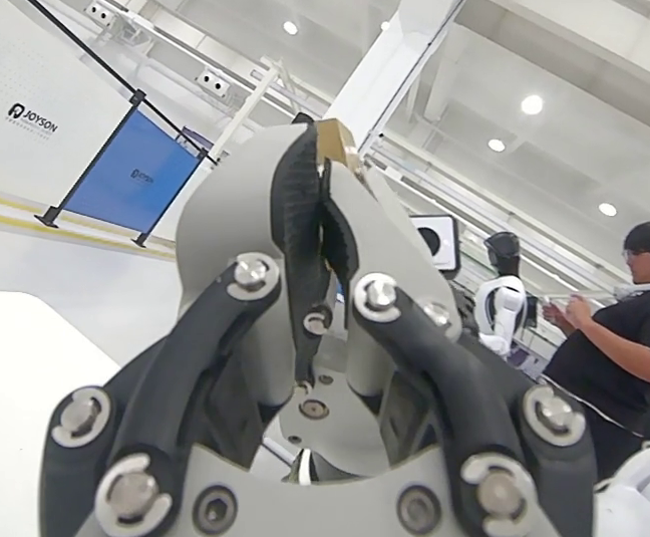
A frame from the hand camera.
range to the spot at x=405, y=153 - 623 cm.
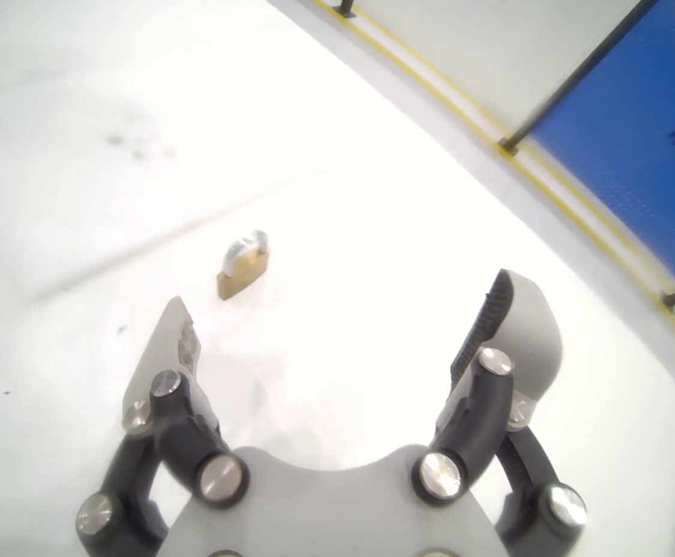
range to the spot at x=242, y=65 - 36 cm.
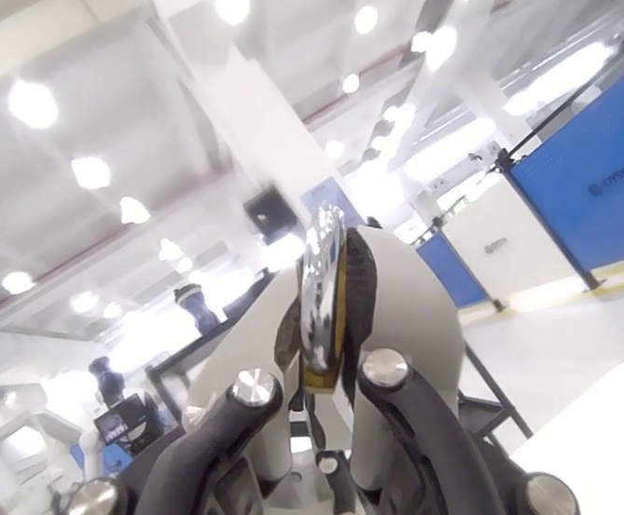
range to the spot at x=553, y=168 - 286 cm.
